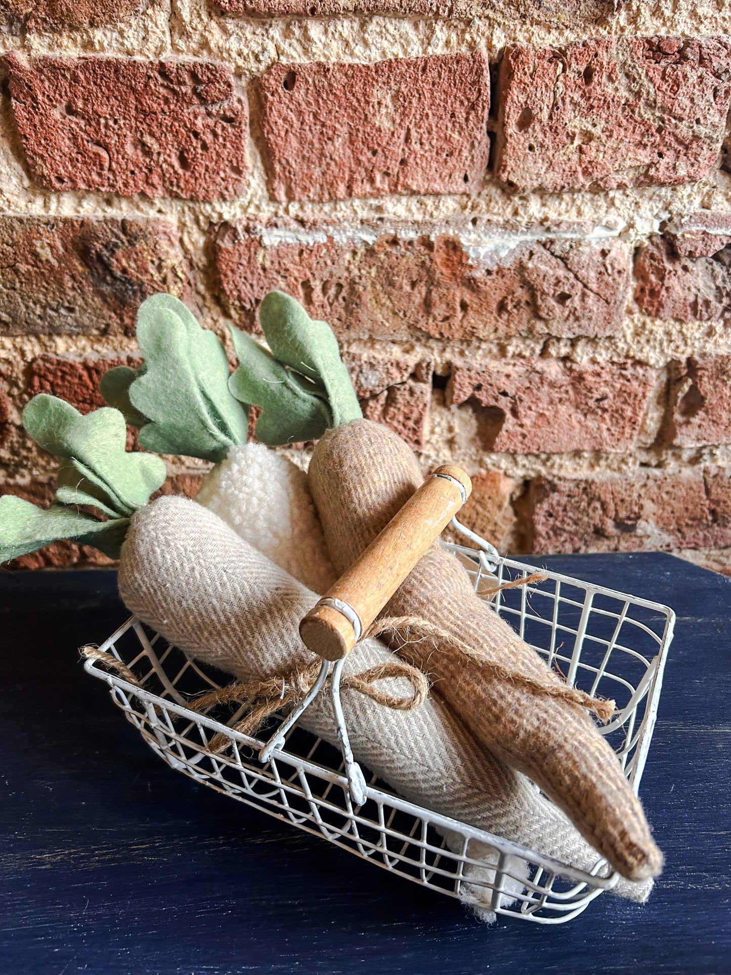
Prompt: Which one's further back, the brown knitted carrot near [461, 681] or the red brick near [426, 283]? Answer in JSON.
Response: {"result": "red brick"}

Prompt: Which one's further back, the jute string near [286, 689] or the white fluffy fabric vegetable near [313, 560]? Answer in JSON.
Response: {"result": "white fluffy fabric vegetable"}

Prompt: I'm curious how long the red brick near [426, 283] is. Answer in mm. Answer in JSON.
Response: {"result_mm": 222}

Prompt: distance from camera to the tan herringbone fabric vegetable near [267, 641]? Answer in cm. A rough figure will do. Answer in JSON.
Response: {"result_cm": 29}

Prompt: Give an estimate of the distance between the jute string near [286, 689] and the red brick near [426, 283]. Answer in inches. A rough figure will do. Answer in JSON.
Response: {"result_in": 10}

